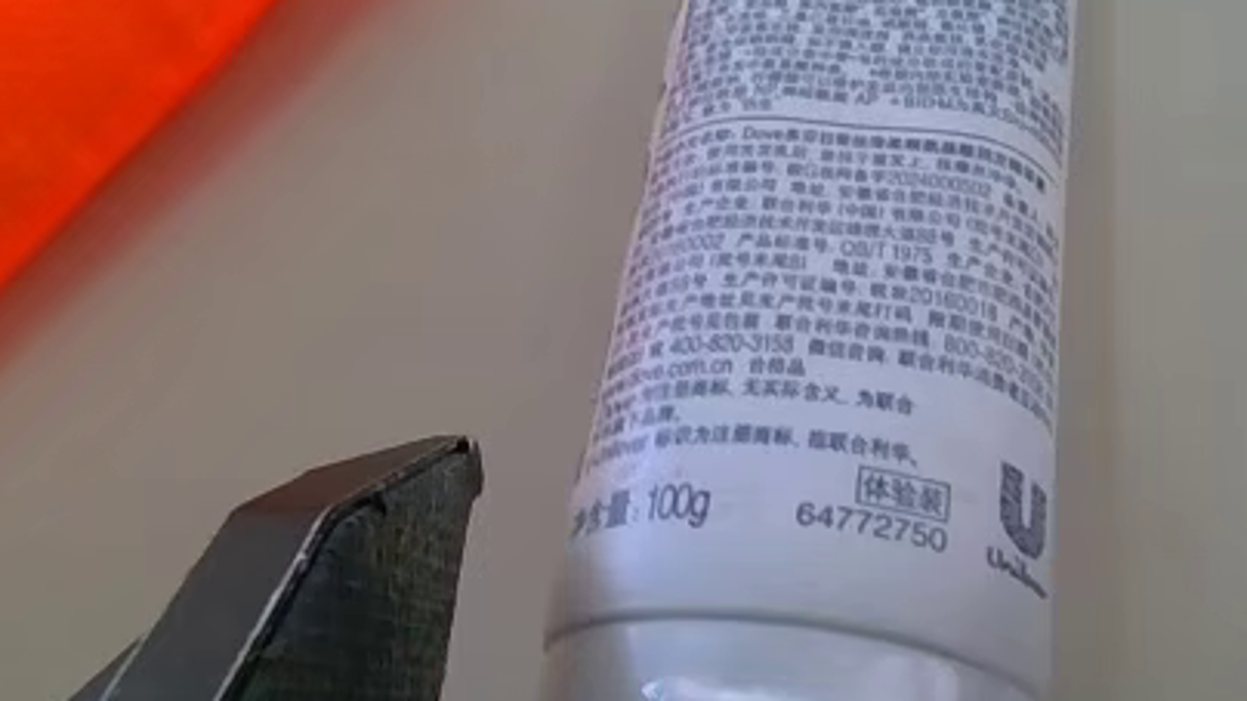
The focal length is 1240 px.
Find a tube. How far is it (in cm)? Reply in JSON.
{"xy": [804, 612], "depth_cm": 9.6}
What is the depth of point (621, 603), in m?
0.099
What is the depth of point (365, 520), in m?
0.076
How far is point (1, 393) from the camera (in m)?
0.145
